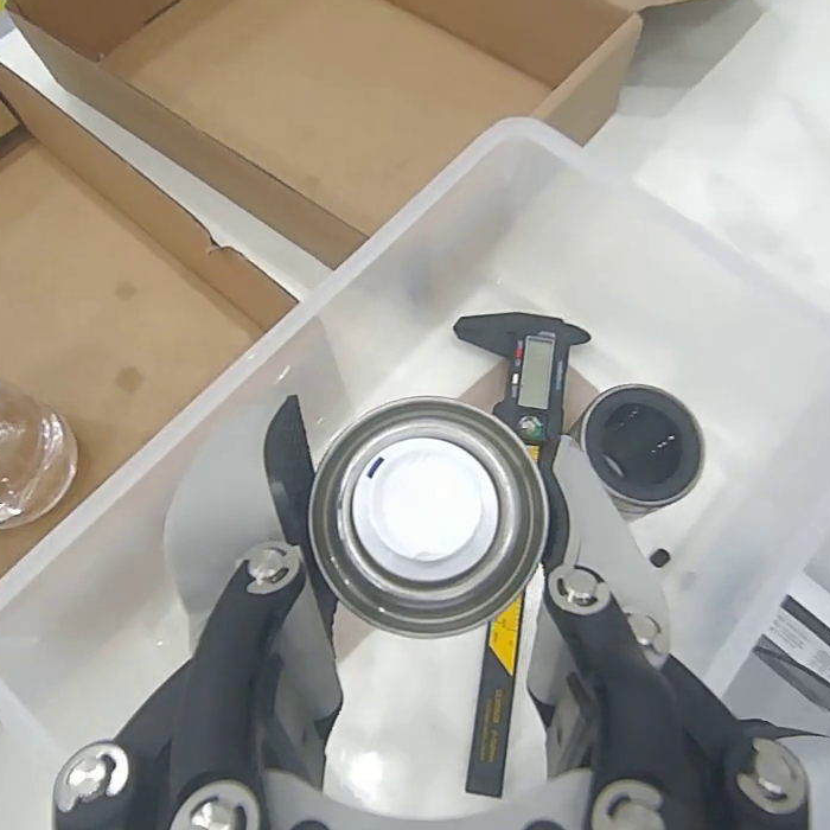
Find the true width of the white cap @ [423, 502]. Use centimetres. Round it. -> 3
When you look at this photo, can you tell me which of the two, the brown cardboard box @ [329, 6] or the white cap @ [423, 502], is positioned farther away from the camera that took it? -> brown cardboard box
